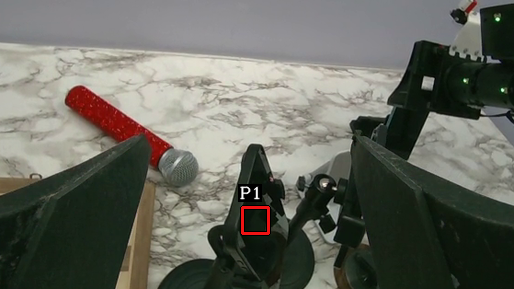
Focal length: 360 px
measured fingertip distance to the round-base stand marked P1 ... 12 cm
